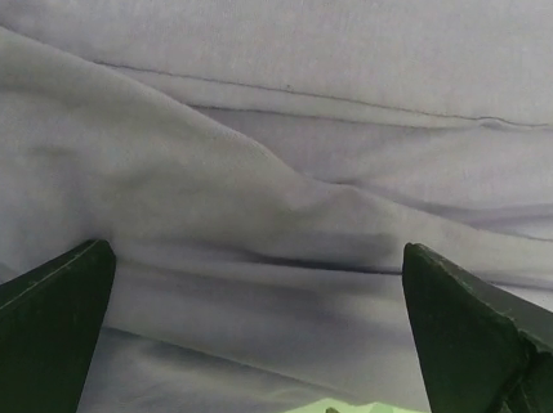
Q: Question for the scene: gripper goes 1 in ahead in its facing direction — is the cloth at 72,16 still beyond it?
A: Yes.
Q: Within 2 in, is the end effector aimed at the cloth at 72,16?
A: No.
